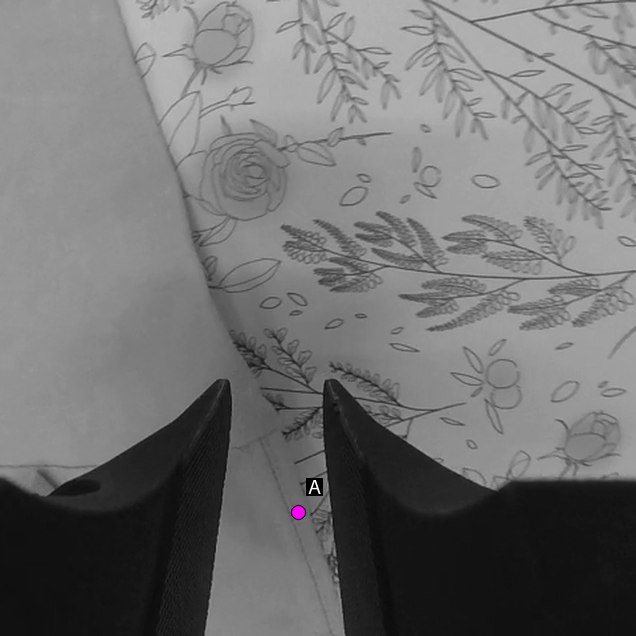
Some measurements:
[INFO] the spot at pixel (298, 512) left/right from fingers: right by 0.8 centimetres
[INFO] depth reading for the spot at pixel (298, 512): 18.4 centimetres
